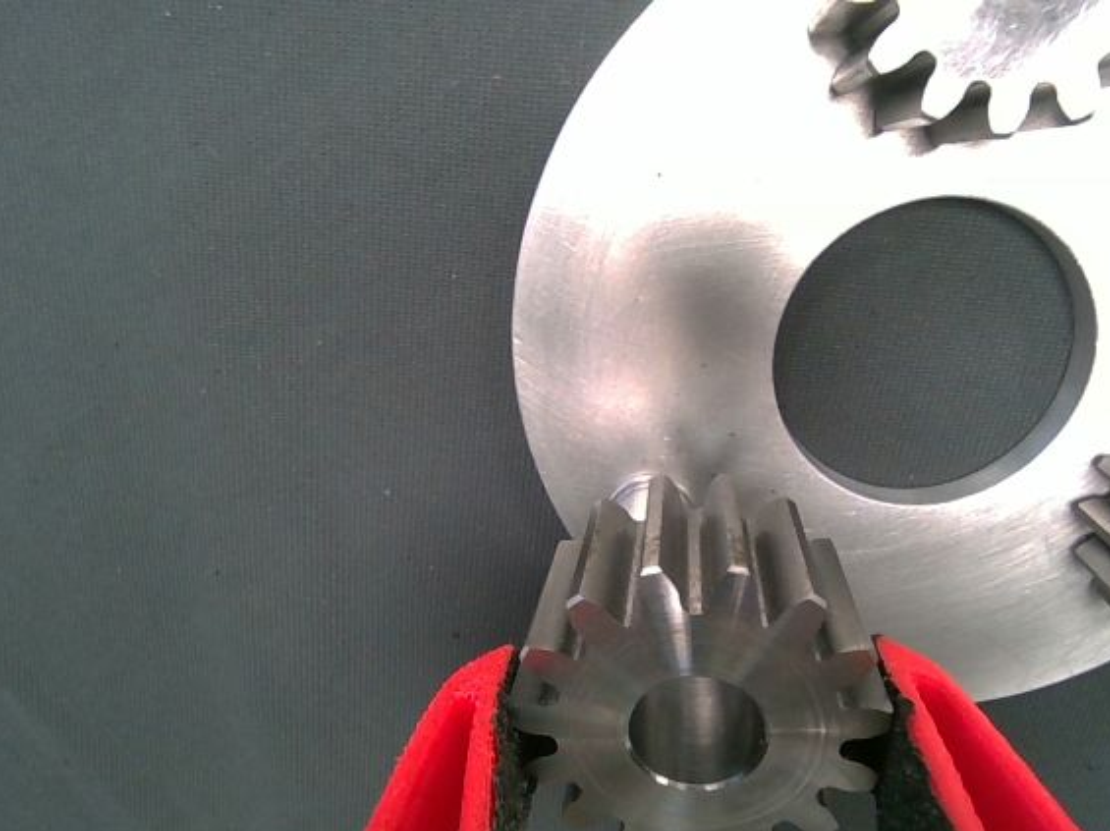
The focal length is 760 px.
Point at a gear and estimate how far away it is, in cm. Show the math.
Position in the image: (700, 668)
Edge pixels: (531, 627), (889, 724)
Span in pixels = sqrt((889 - 531)^2 + (724 - 627)^2) = 371 px
True span: about 4.0 cm
Depth = focal length * true span / span in pixels = 760 * 4.0 / 371 = 8.2 cm
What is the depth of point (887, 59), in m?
0.08
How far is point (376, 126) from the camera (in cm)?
11.9
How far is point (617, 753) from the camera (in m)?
0.09
